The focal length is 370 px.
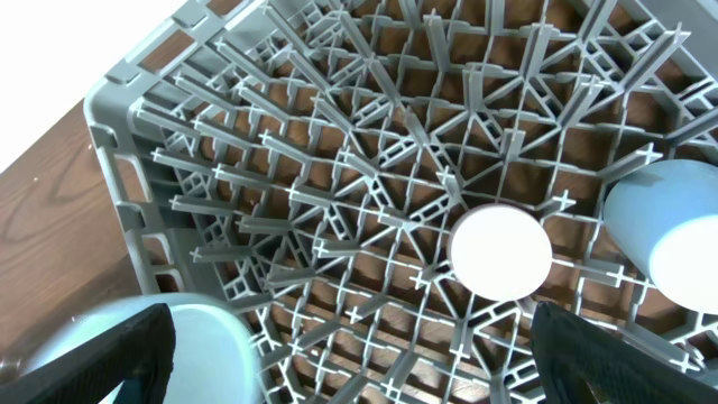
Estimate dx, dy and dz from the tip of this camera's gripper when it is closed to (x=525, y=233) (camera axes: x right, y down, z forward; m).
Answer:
(0.101, -0.015, 0.122)

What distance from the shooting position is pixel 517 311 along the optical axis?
289 mm

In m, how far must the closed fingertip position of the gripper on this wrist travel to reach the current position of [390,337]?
0.259

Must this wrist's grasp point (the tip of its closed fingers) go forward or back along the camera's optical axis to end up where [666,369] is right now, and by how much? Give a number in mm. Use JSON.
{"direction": "back", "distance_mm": 33}

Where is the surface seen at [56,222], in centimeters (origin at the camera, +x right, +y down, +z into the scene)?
(-42.0, 3.2, 50.6)

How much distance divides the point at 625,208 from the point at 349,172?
0.223 metres

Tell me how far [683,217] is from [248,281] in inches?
13.73

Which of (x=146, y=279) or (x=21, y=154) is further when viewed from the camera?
(x=21, y=154)

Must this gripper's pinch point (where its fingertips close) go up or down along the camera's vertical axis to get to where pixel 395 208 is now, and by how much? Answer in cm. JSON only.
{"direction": "up", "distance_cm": 2.8}

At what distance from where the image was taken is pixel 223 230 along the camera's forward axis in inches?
15.41

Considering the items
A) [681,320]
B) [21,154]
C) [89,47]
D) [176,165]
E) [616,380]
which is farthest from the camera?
[21,154]

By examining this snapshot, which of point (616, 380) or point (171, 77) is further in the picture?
point (171, 77)

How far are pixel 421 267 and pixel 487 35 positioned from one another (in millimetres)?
218

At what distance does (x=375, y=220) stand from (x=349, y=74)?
0.147m

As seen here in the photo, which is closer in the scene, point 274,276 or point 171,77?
point 274,276

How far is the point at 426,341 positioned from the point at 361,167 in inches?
6.46

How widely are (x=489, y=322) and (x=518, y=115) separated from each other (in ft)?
0.566

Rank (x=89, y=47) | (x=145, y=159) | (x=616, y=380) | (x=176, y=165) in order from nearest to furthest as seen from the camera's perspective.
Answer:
(x=616, y=380) < (x=176, y=165) < (x=145, y=159) < (x=89, y=47)

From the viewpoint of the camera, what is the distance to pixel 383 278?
342mm

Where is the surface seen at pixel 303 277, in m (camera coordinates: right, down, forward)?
(-0.046, 0.069, 0.324)

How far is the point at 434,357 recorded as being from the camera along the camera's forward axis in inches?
12.59

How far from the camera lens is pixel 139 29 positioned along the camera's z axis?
47.0 centimetres

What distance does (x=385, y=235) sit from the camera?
0.338 metres

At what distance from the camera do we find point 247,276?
38.0cm

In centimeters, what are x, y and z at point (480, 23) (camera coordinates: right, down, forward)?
(11.5, -16.2, 33.2)

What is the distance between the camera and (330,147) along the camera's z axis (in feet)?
1.227

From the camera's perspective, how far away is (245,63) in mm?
368
